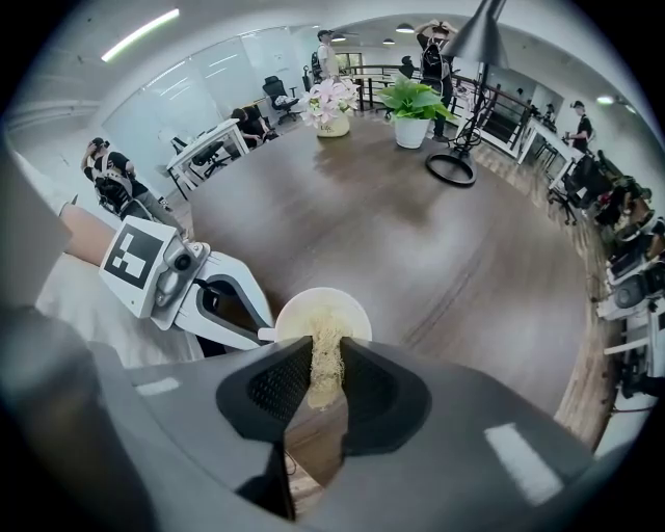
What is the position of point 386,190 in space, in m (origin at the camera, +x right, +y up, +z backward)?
(0.120, 0.152, -0.314)

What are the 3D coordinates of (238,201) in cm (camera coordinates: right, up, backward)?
(-25.6, 16.6, -38.6)

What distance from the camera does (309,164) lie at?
40.9 centimetres

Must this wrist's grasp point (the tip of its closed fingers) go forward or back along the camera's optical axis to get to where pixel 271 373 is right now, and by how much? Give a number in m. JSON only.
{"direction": "back", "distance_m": 0.042}

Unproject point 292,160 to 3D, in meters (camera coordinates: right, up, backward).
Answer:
(-0.120, 0.317, -0.440)

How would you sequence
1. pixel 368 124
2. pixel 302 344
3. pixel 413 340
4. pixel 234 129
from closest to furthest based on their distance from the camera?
pixel 302 344
pixel 413 340
pixel 368 124
pixel 234 129

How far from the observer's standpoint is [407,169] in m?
0.34

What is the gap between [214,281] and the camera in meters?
0.15

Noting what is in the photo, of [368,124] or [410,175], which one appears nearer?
[410,175]

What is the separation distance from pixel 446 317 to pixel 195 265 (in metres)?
0.32

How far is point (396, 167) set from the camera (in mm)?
349

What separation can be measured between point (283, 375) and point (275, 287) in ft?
0.62

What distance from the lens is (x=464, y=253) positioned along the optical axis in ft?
0.73

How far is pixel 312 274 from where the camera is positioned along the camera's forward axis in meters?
0.25

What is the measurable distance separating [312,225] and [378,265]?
5.72 inches

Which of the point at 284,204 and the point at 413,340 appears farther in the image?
the point at 284,204

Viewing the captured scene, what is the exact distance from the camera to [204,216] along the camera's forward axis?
38.8 cm

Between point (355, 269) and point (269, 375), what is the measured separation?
7.75 inches

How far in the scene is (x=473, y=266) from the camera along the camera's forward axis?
0.21 meters

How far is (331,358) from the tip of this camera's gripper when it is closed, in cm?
1.9

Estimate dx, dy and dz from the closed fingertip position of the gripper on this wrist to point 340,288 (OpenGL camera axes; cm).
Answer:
(2.2, 1.2, -12.6)

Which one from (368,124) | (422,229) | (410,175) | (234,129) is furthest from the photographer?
(234,129)

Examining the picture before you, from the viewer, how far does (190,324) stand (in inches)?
4.69

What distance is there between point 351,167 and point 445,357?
437mm

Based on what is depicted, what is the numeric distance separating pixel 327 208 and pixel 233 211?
0.26 meters

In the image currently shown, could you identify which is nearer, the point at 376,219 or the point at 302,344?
the point at 302,344

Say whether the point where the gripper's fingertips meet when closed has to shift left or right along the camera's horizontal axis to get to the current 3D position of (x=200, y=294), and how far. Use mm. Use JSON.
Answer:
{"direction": "left", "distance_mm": 130}
